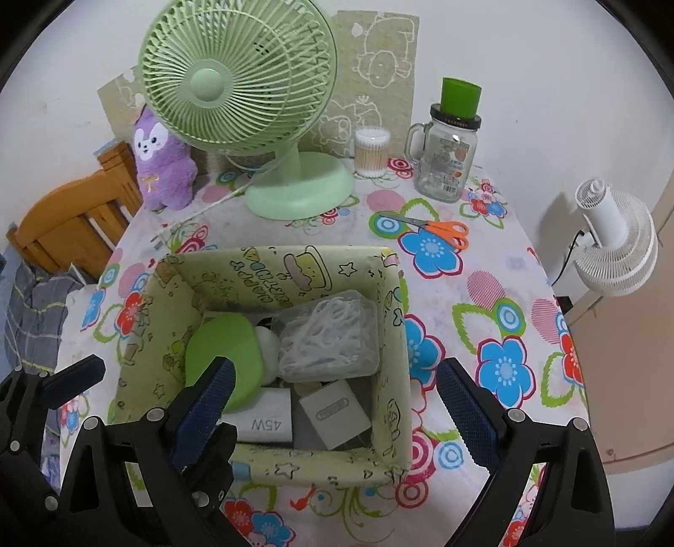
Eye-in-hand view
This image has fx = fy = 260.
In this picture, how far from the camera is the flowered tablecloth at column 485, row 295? 10 inches
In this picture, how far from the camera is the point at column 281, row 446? 7 inches
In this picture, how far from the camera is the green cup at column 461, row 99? 9 inches
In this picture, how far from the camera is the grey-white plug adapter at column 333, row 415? 7 inches
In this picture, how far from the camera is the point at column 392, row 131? 16 inches
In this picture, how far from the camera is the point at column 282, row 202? 14 inches
